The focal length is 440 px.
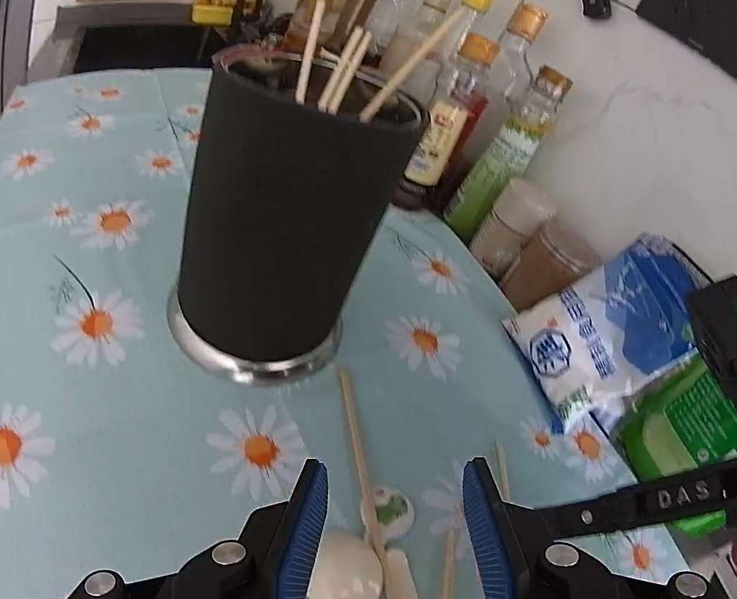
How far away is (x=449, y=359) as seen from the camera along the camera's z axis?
328mm

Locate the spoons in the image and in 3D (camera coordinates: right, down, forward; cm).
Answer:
(349, 581), at (-1.1, 13.1, 17.7)

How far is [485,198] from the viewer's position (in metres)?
0.43

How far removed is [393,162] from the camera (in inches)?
7.47

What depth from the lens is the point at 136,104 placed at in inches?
18.21

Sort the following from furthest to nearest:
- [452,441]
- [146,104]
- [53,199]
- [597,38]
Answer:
[146,104], [597,38], [53,199], [452,441]

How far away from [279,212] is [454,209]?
1.006 ft

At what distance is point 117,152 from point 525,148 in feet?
1.32

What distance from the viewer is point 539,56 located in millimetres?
407

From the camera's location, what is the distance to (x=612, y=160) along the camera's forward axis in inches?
14.34

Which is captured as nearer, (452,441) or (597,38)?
(452,441)

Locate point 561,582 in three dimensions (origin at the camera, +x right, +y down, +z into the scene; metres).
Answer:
(0.034, 0.049, 0.061)

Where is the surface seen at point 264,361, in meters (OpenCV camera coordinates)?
(-0.062, 0.035, 0.255)

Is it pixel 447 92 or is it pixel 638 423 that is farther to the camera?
pixel 447 92

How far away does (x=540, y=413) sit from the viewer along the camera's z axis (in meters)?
0.32

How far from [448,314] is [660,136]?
262 mm

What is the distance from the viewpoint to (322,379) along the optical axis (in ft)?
0.90

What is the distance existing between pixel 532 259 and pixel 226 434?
295 millimetres
